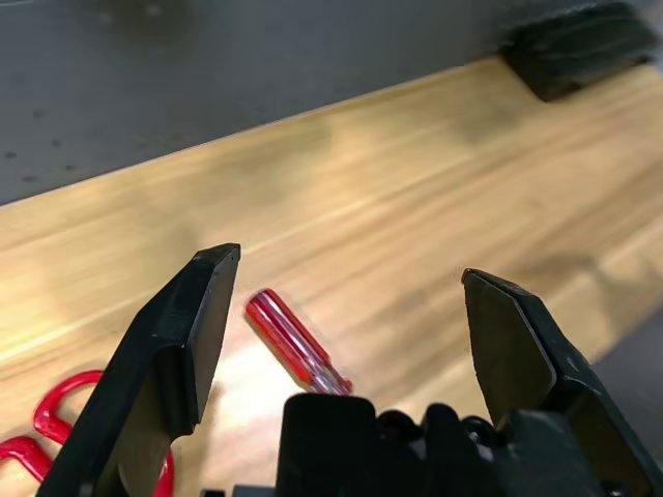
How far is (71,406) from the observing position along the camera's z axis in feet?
0.742

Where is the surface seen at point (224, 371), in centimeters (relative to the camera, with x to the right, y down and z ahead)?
(-6.2, 7.4, 24.8)

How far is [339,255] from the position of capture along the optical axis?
0.980ft

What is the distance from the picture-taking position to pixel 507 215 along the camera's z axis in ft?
1.125

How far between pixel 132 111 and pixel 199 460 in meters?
0.214

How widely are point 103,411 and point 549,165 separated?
41.3 centimetres

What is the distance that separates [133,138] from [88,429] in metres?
0.258

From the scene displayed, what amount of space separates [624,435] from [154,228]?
279 millimetres

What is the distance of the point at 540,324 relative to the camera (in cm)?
9.1

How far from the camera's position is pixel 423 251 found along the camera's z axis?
31.3cm

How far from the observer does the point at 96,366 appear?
23.9 centimetres

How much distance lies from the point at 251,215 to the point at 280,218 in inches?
0.84

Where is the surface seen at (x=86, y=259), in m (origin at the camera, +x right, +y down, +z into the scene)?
(-0.156, 0.007, 0.268)

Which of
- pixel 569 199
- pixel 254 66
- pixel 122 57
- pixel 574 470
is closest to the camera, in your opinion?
pixel 574 470

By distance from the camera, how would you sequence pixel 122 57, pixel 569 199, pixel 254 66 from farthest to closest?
pixel 569 199, pixel 254 66, pixel 122 57

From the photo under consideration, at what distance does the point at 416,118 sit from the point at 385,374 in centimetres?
23.5

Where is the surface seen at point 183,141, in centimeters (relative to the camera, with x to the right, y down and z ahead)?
(-10.6, -8.1, 30.6)

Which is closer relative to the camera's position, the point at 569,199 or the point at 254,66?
the point at 254,66

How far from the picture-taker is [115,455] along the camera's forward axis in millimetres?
60

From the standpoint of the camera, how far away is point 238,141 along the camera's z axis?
1.091 feet

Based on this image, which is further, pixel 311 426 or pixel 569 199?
pixel 569 199

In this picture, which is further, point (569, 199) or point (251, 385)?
point (569, 199)

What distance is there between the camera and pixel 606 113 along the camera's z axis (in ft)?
1.419
